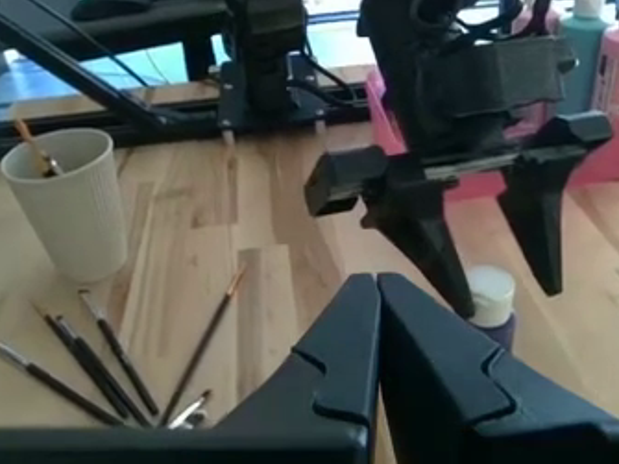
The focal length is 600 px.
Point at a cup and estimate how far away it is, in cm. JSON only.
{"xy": [71, 202], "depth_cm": 44.2}
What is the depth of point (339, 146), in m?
0.67
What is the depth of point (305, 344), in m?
0.08
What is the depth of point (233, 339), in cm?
43.2
